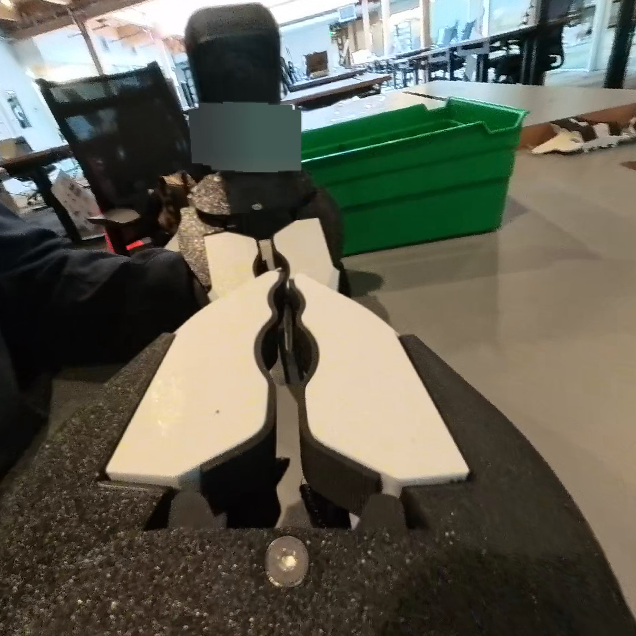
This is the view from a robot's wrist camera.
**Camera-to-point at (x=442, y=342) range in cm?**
25.5cm

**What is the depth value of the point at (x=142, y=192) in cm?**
125.7cm

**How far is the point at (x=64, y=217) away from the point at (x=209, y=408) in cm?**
351.3cm

